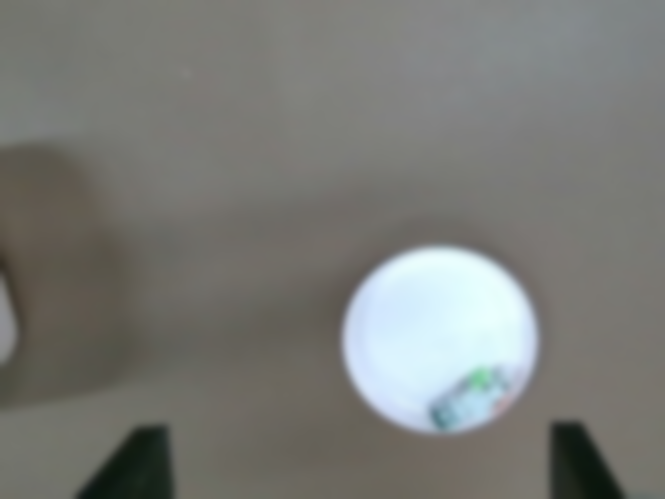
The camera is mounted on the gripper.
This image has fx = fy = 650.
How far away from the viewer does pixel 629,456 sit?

63.2 cm

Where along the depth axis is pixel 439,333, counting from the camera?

62.8 cm

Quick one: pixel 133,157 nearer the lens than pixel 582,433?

Nope

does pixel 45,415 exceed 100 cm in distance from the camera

Nope

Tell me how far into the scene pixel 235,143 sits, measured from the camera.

61.8 cm

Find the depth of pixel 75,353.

68.5 cm

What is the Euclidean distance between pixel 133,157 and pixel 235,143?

10.0 cm

